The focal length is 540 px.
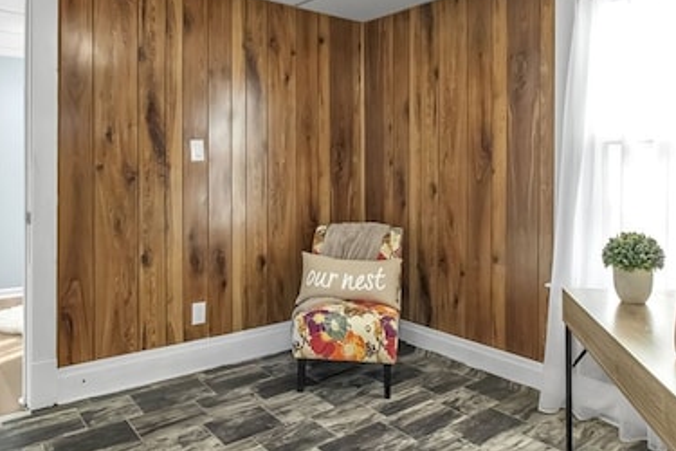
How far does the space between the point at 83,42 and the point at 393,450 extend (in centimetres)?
260

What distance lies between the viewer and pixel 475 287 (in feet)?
11.3

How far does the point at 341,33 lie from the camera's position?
157 inches

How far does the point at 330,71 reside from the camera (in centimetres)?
394

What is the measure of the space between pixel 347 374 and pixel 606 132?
1.99m

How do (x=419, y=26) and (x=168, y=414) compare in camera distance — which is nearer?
(x=168, y=414)

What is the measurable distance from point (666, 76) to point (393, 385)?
7.00ft

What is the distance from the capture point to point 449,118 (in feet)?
11.5

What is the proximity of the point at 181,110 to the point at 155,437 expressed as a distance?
5.94 ft

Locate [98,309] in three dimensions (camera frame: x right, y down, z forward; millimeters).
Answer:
(-1327, 457, 3047)

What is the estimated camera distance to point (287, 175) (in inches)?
149

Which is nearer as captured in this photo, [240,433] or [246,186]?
[240,433]

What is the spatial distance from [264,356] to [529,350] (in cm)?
168

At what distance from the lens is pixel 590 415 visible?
2763mm

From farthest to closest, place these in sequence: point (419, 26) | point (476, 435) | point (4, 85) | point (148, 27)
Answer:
point (4, 85)
point (419, 26)
point (148, 27)
point (476, 435)

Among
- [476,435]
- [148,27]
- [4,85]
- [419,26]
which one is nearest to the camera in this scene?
[476,435]

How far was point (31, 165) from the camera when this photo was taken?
2777 mm

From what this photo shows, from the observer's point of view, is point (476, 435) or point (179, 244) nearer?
point (476, 435)

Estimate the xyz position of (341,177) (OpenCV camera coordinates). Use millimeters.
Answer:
(29, -370, 4085)

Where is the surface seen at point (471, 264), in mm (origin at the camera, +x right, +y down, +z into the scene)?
(848, 239, 3446)

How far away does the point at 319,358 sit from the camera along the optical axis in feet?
10.1

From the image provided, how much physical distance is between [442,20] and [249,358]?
2.56 m

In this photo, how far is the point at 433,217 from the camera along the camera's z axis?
12.1 ft
